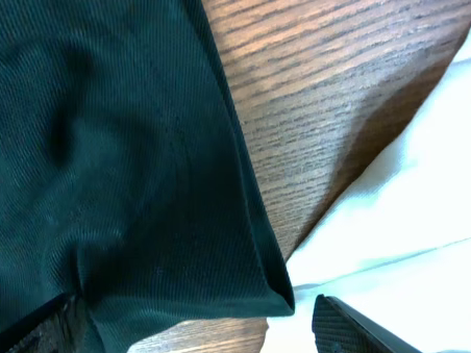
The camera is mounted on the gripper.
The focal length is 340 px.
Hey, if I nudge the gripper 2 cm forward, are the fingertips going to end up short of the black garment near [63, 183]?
yes
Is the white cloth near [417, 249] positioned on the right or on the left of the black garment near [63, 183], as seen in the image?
right
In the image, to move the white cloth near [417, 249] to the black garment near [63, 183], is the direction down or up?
up
